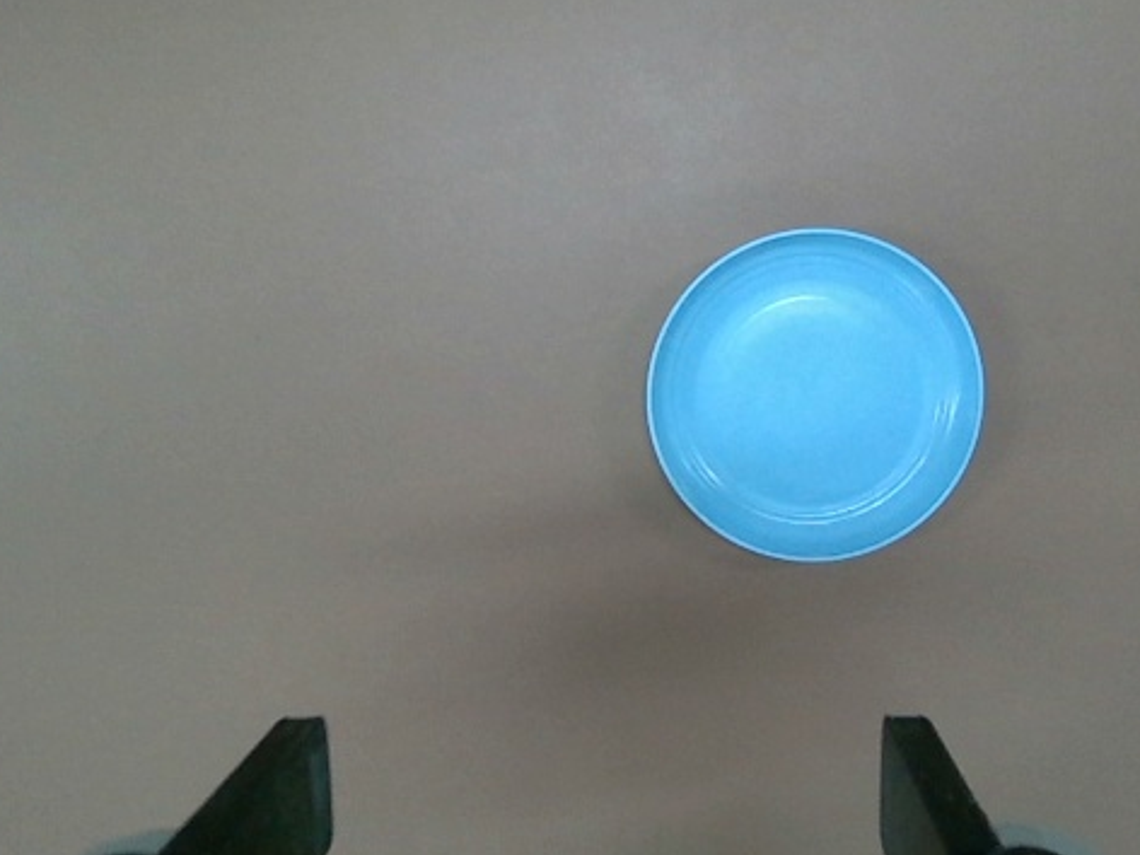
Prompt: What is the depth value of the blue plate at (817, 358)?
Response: 56.5 centimeters

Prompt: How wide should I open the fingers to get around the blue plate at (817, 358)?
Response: 19.6 centimeters

